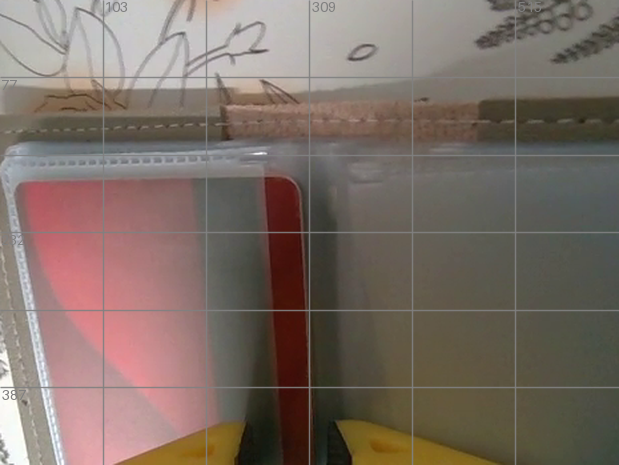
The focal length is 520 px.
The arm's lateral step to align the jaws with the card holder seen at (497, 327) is 0.03 meters right.
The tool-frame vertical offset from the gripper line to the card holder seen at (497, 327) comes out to 0.03 meters up.
